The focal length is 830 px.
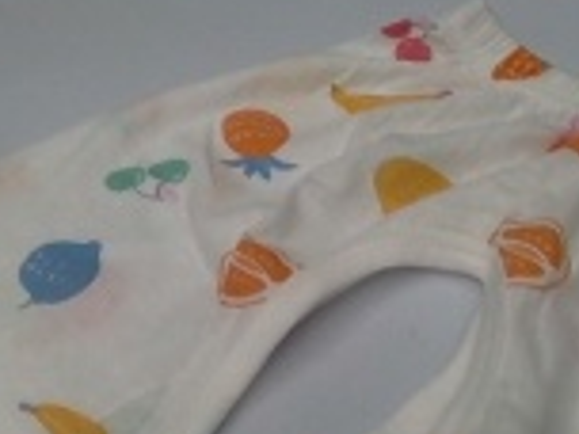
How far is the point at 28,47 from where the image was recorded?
0.379 m

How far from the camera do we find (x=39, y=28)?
0.392 m

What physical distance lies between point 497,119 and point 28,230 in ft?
0.553

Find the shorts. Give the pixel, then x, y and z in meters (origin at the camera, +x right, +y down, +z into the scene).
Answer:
(184, 230), at (-0.036, 0.005, 0.275)

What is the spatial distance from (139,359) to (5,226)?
0.084 m

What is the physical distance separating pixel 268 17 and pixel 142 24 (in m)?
0.059

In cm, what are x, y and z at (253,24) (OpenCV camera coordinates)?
(-1.8, -8.6, 38.1)

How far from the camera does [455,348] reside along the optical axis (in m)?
0.239

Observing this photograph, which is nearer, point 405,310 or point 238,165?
point 405,310

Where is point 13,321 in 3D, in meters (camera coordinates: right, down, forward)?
(-0.086, 0.033, 0.248)

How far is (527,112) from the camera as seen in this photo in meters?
0.307

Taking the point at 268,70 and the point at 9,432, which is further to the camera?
the point at 268,70

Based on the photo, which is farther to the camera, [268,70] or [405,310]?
[268,70]

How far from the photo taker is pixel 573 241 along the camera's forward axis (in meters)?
0.249

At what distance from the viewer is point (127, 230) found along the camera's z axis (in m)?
0.278

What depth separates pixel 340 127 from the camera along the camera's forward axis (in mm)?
307

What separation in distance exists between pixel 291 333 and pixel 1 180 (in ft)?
0.433

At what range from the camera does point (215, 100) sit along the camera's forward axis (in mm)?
329
